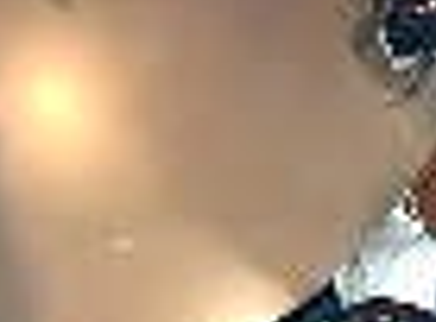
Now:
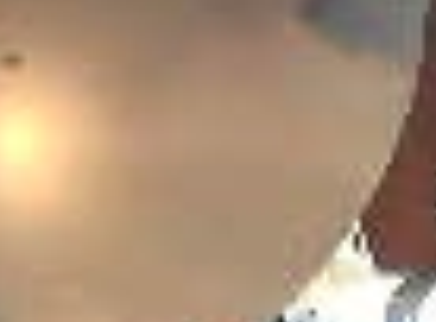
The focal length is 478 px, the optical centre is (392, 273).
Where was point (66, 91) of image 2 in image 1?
[107, 41]
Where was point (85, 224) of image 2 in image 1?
[129, 175]
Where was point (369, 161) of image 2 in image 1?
[422, 121]
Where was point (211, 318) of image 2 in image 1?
[257, 278]
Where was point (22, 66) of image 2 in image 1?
[71, 4]
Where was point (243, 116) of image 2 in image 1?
[295, 69]
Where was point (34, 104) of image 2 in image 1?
[73, 53]
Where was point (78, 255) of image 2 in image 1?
[122, 208]
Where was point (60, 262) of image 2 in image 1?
[102, 214]
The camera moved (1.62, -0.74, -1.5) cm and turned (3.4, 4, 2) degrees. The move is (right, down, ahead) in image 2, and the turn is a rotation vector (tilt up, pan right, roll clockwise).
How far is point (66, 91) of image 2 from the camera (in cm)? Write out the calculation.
Same point in image 1: (107, 41)
Lens distortion: too large to triangulate
Estimated depth ≈ 27.6 cm
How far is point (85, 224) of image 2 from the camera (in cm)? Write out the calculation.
Same point in image 1: (129, 175)
Lens distortion: too large to triangulate
Estimated depth ≈ 29.7 cm
